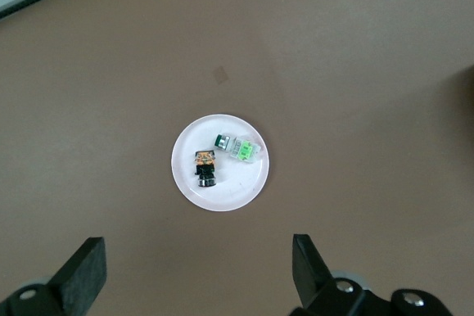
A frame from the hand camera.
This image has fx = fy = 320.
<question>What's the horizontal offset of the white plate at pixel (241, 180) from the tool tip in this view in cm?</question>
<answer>Right by 4.7 centimetres.</answer>
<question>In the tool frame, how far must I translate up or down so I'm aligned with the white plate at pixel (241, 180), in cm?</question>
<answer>Down by 8.4 centimetres.</answer>
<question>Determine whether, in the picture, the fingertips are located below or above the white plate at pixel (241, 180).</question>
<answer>Below.</answer>
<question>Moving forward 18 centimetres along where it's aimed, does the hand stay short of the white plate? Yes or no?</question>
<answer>Yes.</answer>
